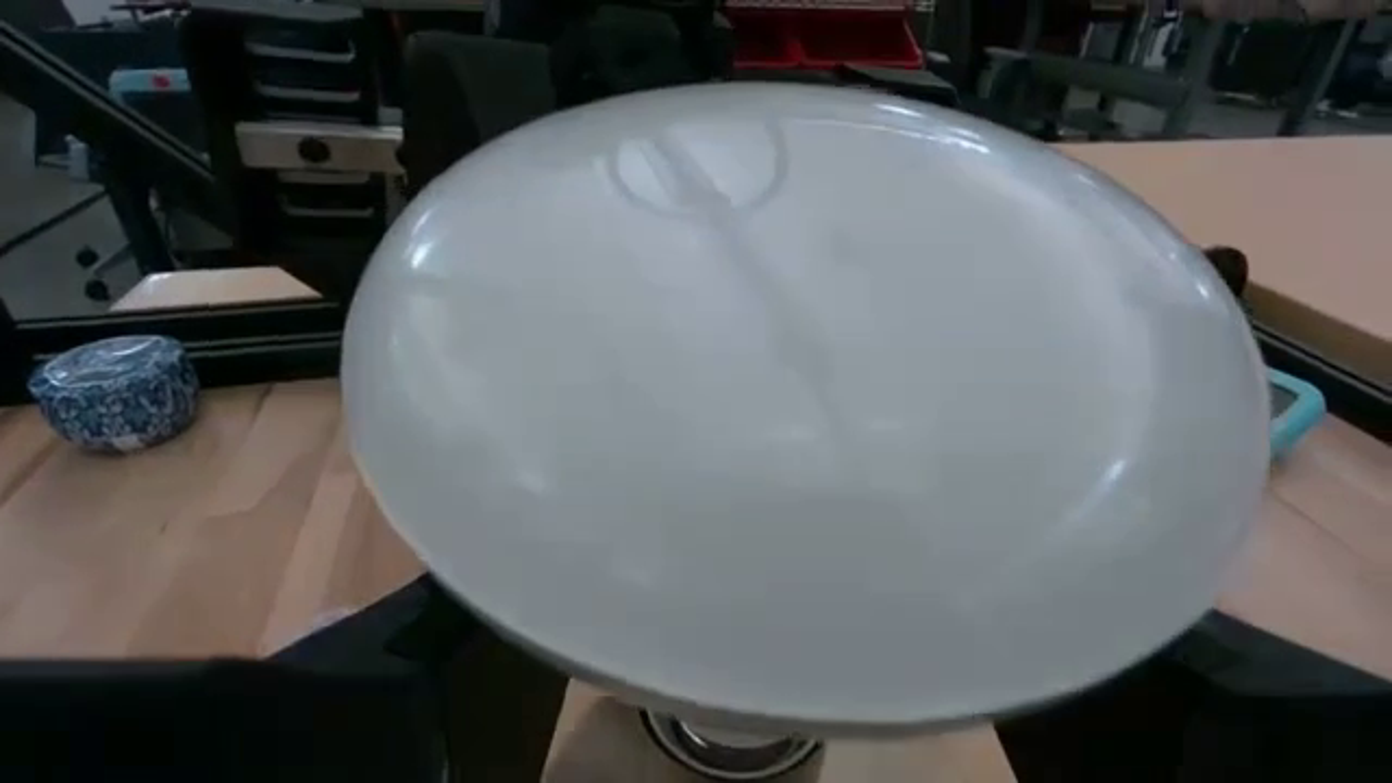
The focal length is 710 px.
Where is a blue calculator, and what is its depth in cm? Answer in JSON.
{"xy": [1297, 401], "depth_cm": 34.6}
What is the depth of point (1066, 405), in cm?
6.7
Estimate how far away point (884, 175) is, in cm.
8.4
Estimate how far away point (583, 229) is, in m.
0.078
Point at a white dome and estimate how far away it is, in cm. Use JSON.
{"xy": [805, 383], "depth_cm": 6.8}
